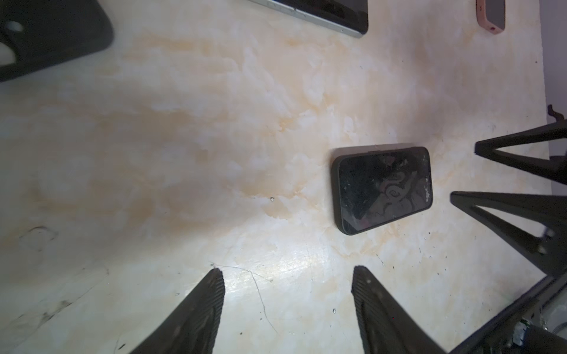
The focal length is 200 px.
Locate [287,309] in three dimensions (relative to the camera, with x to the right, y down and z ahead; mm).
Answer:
(0, 117, 176)

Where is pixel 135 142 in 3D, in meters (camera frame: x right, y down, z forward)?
(-0.102, -0.016, 0.133)

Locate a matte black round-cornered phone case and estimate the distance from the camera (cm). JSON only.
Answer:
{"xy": [334, 190], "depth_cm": 19.7}

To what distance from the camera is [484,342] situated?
0.307 m

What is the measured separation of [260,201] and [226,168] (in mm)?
38

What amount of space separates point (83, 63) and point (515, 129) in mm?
620

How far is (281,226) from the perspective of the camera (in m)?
0.176

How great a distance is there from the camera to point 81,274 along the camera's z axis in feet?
0.395

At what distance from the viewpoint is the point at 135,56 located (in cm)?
13.4

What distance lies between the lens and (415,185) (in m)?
0.241

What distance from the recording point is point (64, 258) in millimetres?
117

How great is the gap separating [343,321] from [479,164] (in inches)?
12.52

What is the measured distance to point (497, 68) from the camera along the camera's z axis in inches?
13.93

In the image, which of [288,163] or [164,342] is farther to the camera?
[288,163]

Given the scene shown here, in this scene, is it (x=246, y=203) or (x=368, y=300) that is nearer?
(x=368, y=300)

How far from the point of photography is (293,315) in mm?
178

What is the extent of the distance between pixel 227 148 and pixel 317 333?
0.593ft

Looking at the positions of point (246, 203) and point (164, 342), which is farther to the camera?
point (246, 203)
